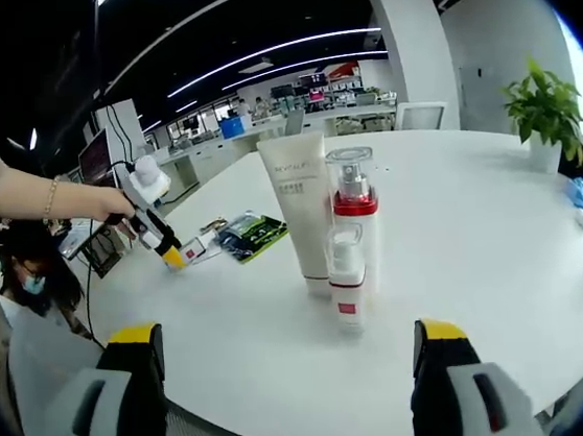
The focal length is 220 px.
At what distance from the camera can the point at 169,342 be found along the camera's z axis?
22.9 centimetres

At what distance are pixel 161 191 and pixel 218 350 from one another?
10.10 inches

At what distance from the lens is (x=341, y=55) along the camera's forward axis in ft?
14.625

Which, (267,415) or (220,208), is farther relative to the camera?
(220,208)

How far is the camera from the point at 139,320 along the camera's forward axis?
0.273 meters

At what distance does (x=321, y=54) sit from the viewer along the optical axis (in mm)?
4462

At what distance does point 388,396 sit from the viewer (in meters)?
0.127

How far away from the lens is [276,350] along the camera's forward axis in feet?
0.659

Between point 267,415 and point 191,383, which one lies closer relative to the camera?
point 267,415

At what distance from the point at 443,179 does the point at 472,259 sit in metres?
0.273

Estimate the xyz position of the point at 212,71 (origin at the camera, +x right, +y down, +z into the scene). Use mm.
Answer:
(-1793, -3428, 4020)

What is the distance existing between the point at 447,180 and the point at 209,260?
54.7 centimetres

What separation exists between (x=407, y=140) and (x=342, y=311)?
84.7cm

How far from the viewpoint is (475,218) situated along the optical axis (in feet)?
0.929

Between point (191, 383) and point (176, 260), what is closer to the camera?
point (191, 383)

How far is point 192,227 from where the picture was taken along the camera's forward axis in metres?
0.532

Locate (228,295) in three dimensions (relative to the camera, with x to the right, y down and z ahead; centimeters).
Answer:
(-9.1, 11.1, 29.2)

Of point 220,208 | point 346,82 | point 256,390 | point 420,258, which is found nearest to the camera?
point 256,390

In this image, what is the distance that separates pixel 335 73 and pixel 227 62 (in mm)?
2729

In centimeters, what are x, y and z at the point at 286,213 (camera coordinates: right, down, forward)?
(-0.5, -0.5, 21.1)

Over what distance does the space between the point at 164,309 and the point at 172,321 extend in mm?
40

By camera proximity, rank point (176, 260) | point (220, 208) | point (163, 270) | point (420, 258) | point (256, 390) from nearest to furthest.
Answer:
point (256, 390), point (420, 258), point (176, 260), point (163, 270), point (220, 208)

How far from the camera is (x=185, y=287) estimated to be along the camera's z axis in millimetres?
328
